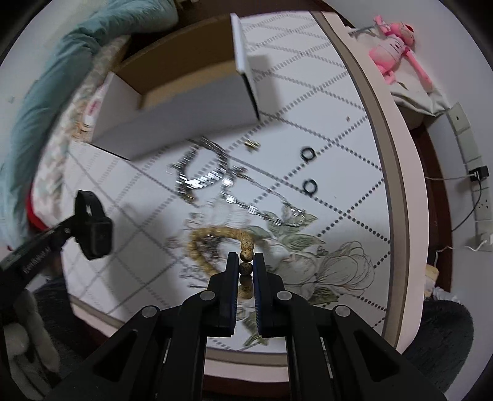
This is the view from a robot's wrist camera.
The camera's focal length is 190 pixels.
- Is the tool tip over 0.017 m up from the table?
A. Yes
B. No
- A
